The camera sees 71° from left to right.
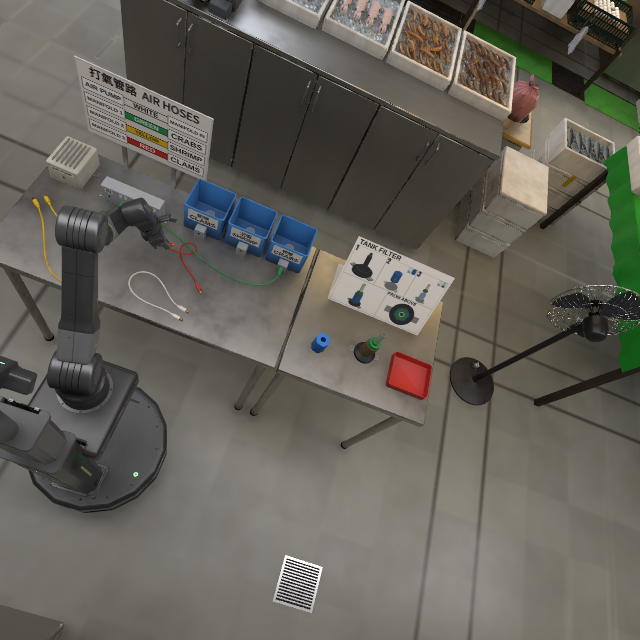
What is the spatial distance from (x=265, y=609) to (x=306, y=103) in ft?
8.43

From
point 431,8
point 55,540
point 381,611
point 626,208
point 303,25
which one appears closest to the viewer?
point 55,540

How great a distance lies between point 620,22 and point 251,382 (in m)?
5.11

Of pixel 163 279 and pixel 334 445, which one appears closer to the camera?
pixel 163 279

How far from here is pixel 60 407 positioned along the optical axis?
1412 mm

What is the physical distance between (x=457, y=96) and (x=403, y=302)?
4.660 ft

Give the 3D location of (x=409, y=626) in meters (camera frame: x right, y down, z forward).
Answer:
(0.445, 1.523, 2.242)

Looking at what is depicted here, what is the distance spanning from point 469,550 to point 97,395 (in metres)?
2.15

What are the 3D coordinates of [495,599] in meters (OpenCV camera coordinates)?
(0.943, 1.502, 2.424)

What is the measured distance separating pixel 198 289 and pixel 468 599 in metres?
2.13

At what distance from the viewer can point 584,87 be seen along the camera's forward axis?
4.91 meters

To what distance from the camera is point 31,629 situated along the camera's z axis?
1533 mm

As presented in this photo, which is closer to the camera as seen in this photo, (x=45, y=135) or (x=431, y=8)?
(x=45, y=135)

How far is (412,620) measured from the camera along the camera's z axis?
2.26 metres

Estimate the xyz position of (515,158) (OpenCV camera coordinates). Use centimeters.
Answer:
(137.6, -113.7, 317.6)

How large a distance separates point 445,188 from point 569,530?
2.20 m

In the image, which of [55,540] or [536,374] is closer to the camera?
[55,540]

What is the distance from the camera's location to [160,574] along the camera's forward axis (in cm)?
202.3

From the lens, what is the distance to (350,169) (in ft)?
9.15

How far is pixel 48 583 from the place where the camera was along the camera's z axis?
1.89 meters

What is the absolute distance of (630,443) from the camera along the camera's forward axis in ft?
10.35

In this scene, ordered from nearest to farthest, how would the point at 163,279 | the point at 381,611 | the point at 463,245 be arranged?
the point at 163,279 < the point at 381,611 < the point at 463,245

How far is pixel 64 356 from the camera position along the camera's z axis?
1235mm
